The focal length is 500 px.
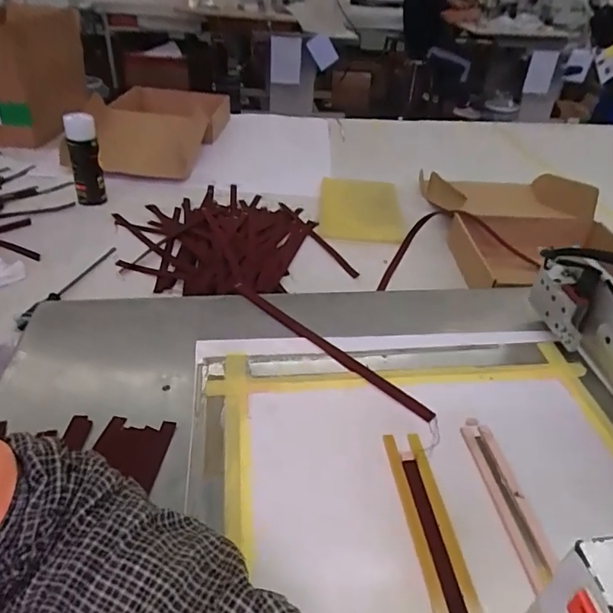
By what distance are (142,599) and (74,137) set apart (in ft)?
3.211

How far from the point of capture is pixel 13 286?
2.899ft

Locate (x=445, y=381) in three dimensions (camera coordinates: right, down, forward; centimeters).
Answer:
(17.1, 9.2, 62.0)

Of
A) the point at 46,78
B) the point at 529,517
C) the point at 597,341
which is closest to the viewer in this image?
the point at 529,517

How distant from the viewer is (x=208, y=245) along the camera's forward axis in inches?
38.69

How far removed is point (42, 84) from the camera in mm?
1281

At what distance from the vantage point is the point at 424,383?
614 millimetres

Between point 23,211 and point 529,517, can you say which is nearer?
point 529,517

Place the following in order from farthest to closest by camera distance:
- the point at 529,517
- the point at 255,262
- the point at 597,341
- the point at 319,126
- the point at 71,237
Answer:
1. the point at 319,126
2. the point at 71,237
3. the point at 255,262
4. the point at 597,341
5. the point at 529,517

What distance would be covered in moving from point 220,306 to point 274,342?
112mm

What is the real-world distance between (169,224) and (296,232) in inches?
10.89

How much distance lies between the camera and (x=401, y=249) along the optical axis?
1.086 m

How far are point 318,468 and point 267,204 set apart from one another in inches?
31.03

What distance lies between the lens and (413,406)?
0.580 meters

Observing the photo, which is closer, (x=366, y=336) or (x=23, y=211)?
(x=366, y=336)

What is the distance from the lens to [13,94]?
4.261ft

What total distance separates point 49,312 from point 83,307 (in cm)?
5.5

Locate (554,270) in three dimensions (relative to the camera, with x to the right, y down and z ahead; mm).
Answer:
(335, -49, 680)

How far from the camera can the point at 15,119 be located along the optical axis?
4.290 ft

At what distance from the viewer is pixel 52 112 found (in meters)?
1.288

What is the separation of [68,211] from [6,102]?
447mm

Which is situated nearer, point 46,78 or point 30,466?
point 30,466

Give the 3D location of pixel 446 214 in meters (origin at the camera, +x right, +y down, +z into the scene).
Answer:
(0.313, -0.206, 1.120)
